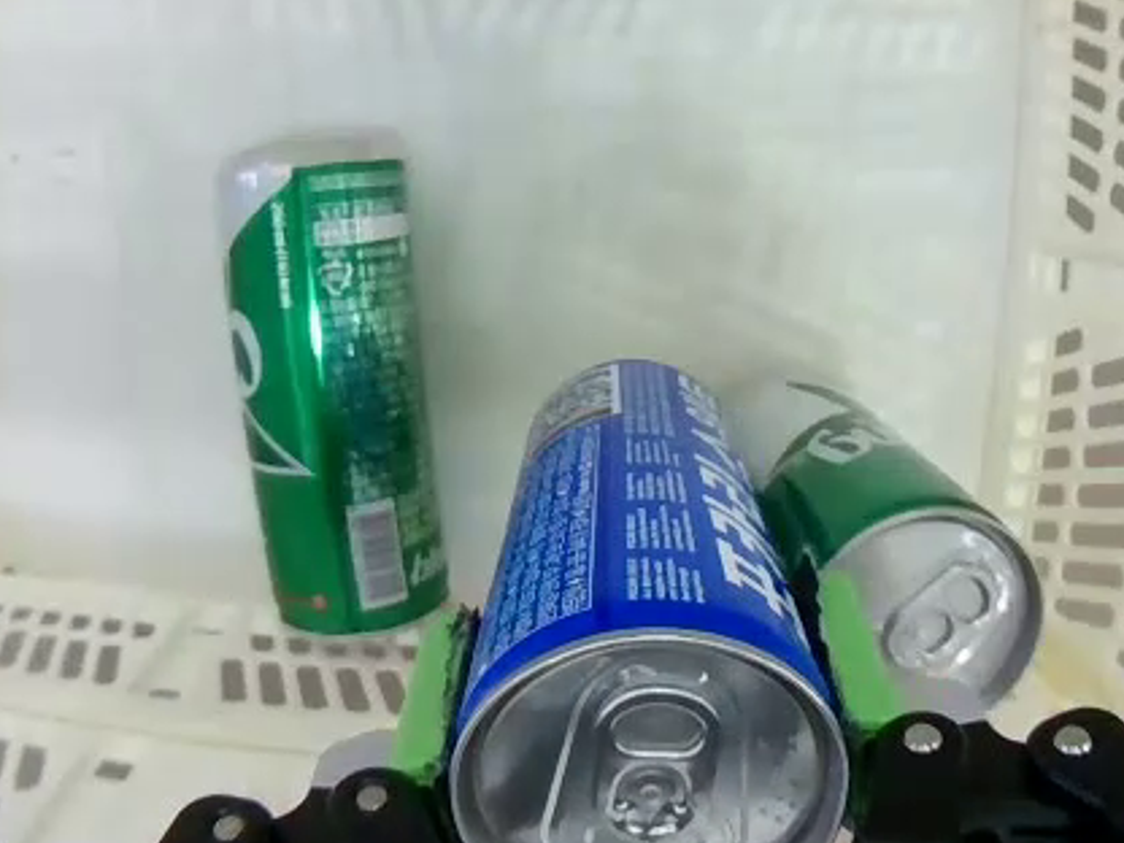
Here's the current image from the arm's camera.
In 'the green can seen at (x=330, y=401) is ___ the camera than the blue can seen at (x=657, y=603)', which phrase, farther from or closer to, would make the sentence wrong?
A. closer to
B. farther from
A.
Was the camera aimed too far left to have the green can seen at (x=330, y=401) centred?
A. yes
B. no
B.
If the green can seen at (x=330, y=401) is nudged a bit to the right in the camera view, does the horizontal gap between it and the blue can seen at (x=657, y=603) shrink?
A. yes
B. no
A.
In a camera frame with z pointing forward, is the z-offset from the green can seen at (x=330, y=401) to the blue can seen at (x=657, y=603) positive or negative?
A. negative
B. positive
A.
